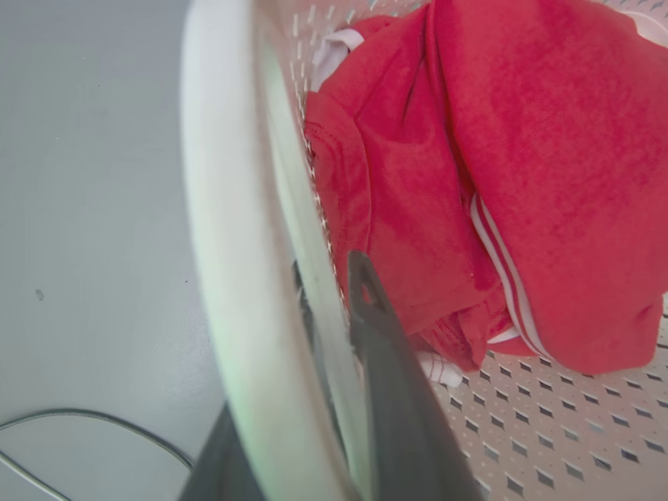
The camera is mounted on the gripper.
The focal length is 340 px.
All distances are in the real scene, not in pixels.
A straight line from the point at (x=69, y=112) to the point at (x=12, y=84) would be 0.081 m long.
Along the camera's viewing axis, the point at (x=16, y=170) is 0.402 m out.
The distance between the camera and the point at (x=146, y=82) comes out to 0.404 m.
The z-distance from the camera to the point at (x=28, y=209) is 0.399 m.
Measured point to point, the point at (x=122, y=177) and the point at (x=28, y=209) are 0.121 m apart.
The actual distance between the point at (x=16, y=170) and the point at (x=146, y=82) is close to 0.191 m.
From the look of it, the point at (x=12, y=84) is 0.397 m from the camera.
